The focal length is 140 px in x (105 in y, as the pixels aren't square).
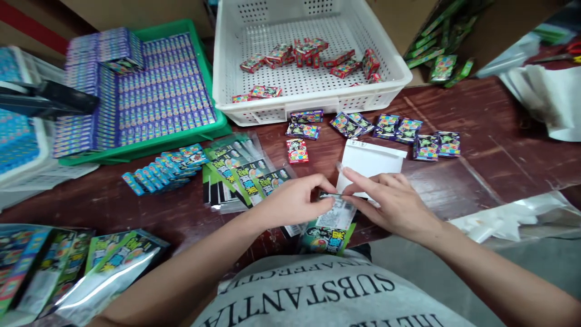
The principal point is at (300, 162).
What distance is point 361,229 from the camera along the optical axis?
306 mm

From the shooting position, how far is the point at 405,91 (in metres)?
0.408

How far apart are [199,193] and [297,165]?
25.6 centimetres

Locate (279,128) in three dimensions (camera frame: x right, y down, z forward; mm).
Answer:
(-58, -122, 396)

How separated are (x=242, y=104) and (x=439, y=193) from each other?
19.57 inches

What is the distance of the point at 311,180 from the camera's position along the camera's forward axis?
0.214 m

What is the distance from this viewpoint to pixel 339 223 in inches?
10.06

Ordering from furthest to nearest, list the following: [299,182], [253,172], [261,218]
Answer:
[253,172] → [299,182] → [261,218]

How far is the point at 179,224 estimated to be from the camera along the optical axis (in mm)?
331

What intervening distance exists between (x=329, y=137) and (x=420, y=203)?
261mm

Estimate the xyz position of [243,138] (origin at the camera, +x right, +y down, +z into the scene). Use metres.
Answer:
(-0.153, -0.084, 0.382)

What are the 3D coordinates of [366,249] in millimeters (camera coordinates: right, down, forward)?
(177, 313, 388)

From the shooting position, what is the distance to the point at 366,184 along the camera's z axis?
174 mm

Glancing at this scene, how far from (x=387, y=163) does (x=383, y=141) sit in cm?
8.1

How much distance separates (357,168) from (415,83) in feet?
1.244

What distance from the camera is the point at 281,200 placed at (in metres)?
0.184

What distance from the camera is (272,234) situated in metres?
0.313

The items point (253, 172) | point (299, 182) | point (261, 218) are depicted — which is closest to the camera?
point (261, 218)

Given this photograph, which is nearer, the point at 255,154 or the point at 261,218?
the point at 261,218

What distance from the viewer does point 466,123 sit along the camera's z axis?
368mm

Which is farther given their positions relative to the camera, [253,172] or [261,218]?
[253,172]

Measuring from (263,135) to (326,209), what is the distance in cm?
29.4

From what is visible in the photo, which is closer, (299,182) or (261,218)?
(261,218)
